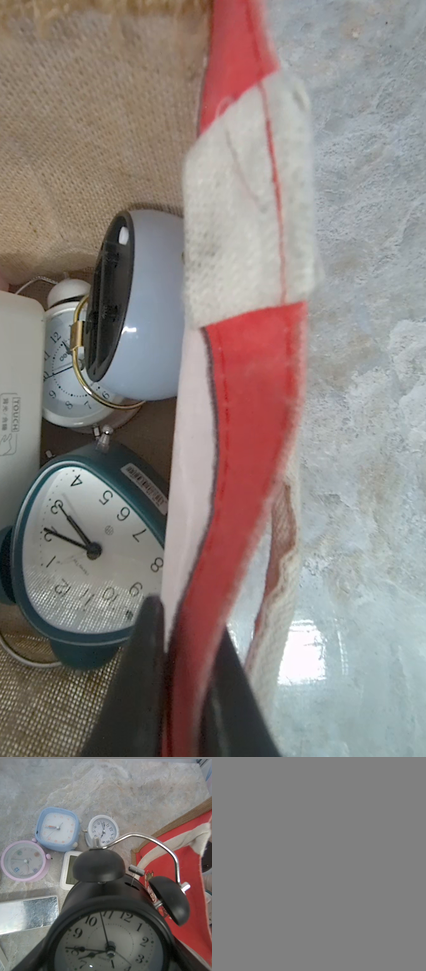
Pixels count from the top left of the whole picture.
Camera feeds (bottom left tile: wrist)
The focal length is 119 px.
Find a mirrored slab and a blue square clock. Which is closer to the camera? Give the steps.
Mirrored slab: pixel (10, 916), depth ≈ 23.9 cm
Blue square clock: pixel (57, 829), depth ≈ 28.1 cm
Comparison: 23.9 < 28.1
Closer to the camera: mirrored slab
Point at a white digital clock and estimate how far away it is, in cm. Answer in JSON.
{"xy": [68, 870], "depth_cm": 27.6}
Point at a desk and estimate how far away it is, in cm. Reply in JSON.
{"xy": [111, 786], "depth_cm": 38.0}
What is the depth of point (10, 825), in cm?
28.5
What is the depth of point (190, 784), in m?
0.482
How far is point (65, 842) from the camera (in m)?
0.278
